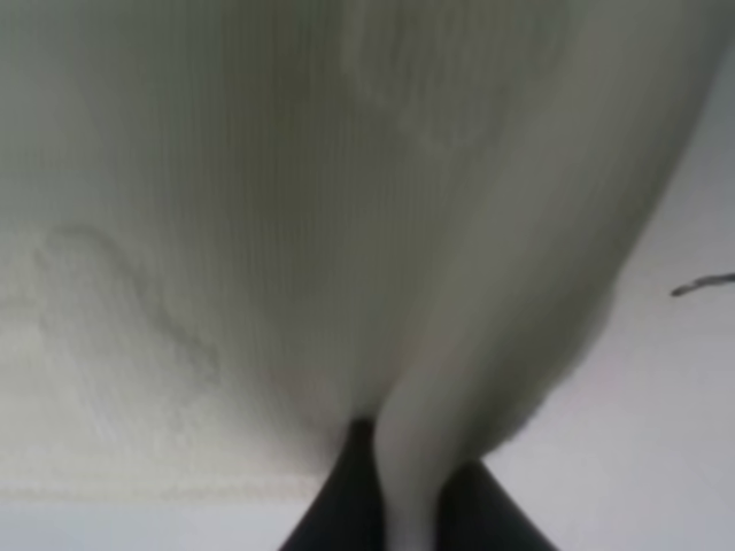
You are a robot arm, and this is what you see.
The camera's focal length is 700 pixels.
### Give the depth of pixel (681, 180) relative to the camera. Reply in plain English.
Roughly 0.096 m from the viewpoint.

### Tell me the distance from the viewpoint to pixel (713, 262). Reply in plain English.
It's 0.101 m away.

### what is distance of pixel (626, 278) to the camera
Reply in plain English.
I'd say 0.103 m.

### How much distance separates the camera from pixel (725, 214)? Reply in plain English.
Roughly 0.097 m from the viewpoint.

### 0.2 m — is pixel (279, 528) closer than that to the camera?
yes

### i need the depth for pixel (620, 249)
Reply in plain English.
Depth: 0.102 m.

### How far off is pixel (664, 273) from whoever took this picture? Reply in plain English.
Depth: 0.102 m.

